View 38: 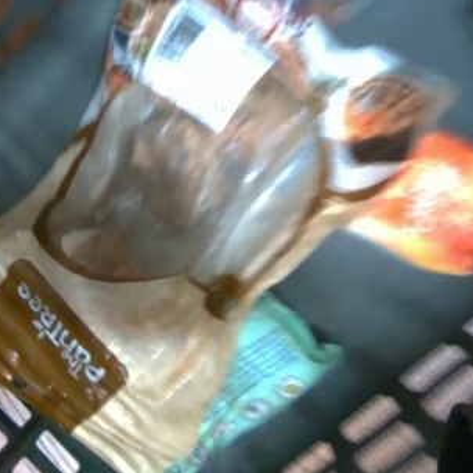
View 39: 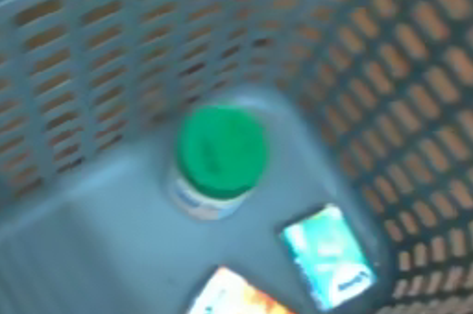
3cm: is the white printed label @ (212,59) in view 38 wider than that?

yes

